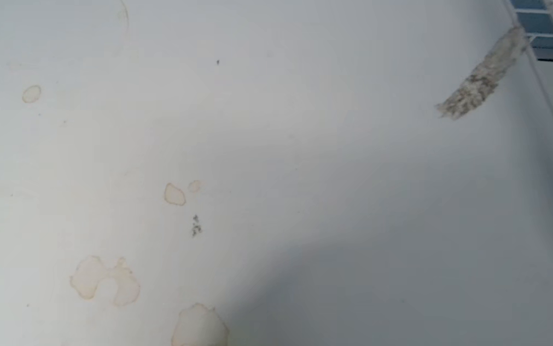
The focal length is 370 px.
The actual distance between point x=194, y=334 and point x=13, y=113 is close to 11.7 centimeters.
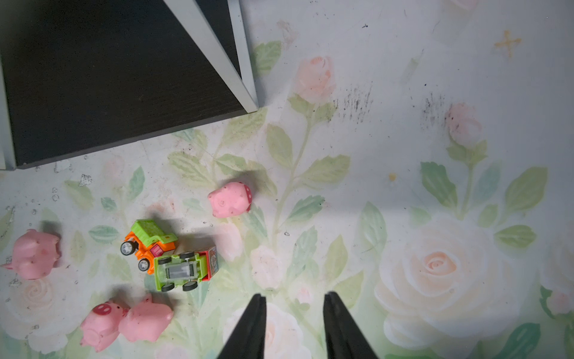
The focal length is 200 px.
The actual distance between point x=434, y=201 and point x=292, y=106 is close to 17.5 centimeters.
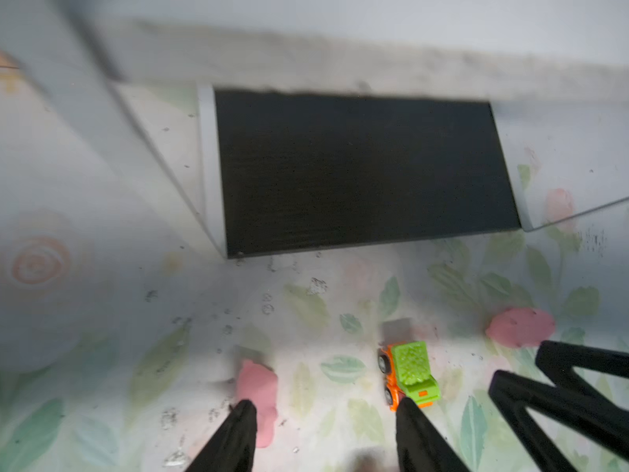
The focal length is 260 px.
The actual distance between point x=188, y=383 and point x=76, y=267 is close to 10.6 centimeters.
